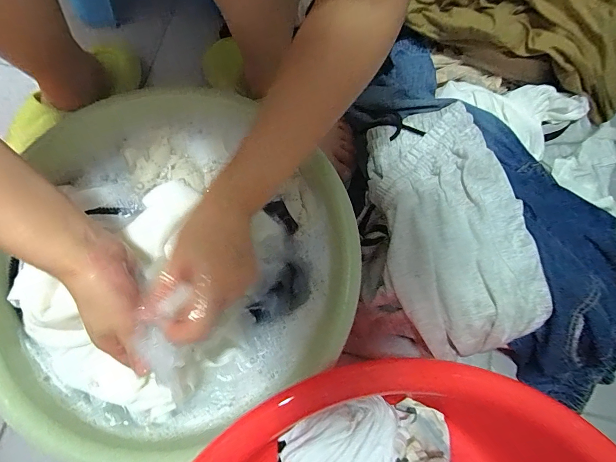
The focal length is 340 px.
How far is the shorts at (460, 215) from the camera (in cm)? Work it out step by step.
Edges: (412, 115), (491, 349)
Physical span ≈ 29.5 cm
Span in pixels = √((491 - 412)² + (349 - 115)²) = 247 px
Distance from the camera = focal length · physical span / span in pixels = 340 · 29.5 / 247 = 40.6 cm
